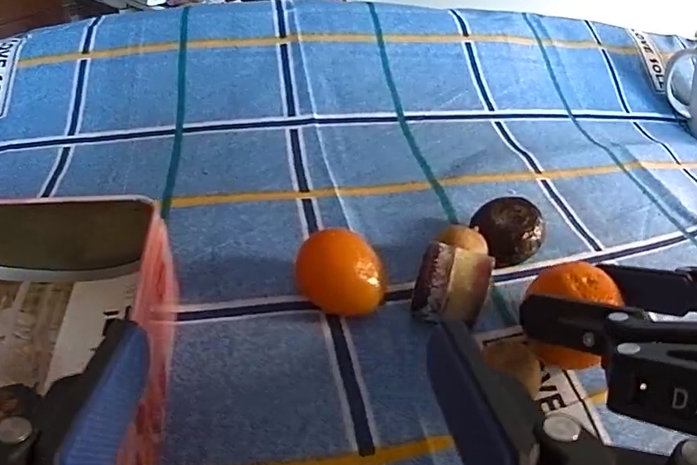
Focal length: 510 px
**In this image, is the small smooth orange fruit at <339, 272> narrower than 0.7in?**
No

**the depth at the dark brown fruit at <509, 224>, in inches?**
9.1in

